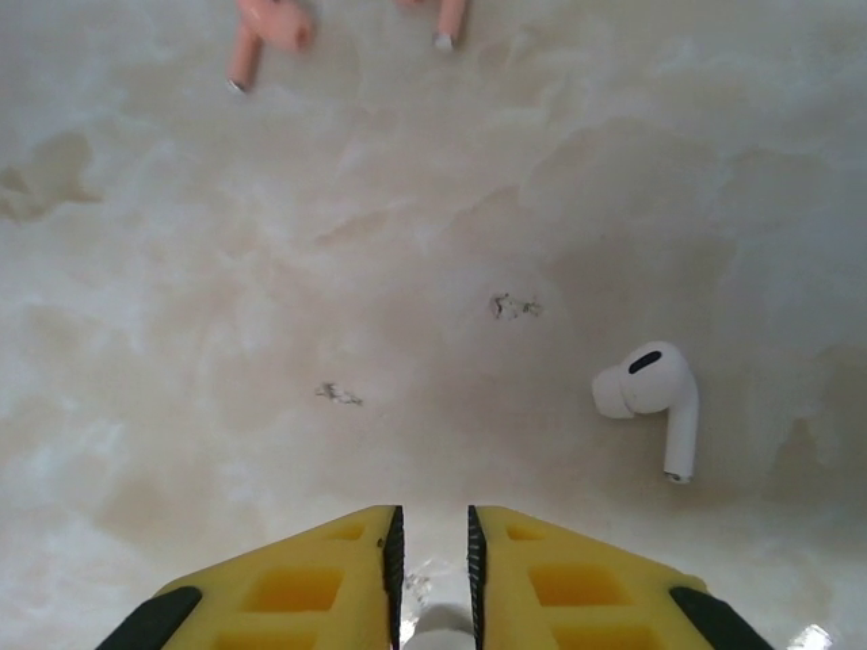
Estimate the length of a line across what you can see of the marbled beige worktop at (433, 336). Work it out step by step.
Physical span ≈ 15.0 cm
Edges: (433, 50), (433, 604)
Span in pixels = 604 − 50 = 554 px
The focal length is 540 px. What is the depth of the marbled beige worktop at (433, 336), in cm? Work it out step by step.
Distance = focal length × physical span / span in pixels = 540 × 15.0 / 554 = 14.6 cm
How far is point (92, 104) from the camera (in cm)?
17.6
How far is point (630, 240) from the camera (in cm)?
13.2
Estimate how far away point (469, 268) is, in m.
0.14
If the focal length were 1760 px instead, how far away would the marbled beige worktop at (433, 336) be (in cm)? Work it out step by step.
Distance = focal length × physical span / span in pixels = 1760 × 15.0 / 554 = 47.7 cm
